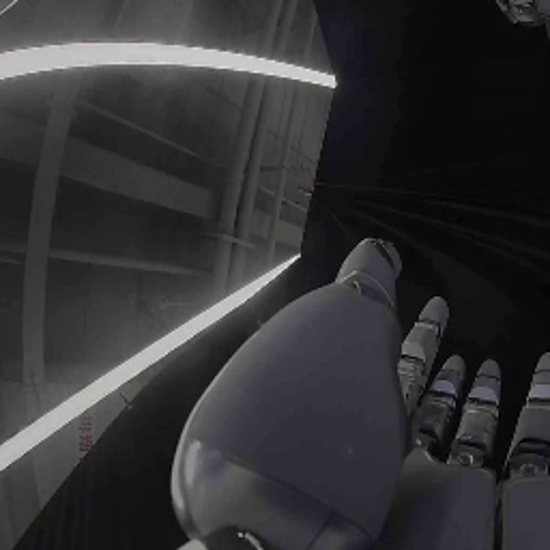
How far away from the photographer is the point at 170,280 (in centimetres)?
245.0

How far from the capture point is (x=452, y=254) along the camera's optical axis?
83.5 centimetres

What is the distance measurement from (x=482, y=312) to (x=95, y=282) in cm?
238.1

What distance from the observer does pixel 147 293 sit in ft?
7.70

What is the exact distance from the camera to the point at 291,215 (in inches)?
101.48

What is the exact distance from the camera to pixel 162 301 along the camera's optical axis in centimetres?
243.1

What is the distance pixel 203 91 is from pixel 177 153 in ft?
1.56

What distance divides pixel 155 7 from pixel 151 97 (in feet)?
2.06

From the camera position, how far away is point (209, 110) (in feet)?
7.80

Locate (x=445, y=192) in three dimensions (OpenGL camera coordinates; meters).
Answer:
(0.643, 0.257, -0.980)

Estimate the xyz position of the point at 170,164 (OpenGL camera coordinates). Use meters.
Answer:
(-0.847, 0.686, -2.257)

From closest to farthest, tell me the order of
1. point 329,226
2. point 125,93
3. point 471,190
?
1. point 471,190
2. point 329,226
3. point 125,93

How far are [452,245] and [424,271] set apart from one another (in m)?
0.12

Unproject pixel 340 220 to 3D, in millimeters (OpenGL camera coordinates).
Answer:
(277, 189, -1234)

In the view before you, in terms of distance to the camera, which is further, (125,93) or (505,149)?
(125,93)

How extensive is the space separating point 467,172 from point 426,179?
0.17 metres

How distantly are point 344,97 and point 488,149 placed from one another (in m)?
0.82

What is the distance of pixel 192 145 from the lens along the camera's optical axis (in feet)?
7.69

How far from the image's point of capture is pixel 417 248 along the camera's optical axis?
92.5cm

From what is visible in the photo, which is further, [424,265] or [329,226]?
[329,226]

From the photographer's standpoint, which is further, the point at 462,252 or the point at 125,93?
the point at 125,93

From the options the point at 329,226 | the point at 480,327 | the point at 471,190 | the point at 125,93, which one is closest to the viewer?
the point at 480,327

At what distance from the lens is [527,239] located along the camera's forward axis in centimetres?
70.6
